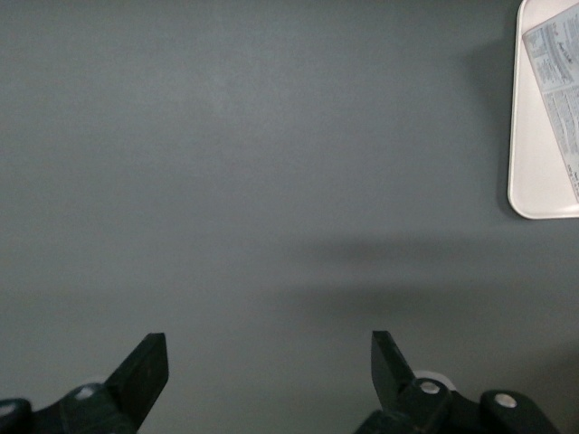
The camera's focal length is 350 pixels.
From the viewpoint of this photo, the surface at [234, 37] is 41.4 centimeters away.
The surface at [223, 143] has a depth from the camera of 43.6 centimeters.
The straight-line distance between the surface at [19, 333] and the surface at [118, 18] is 44.8 centimeters.
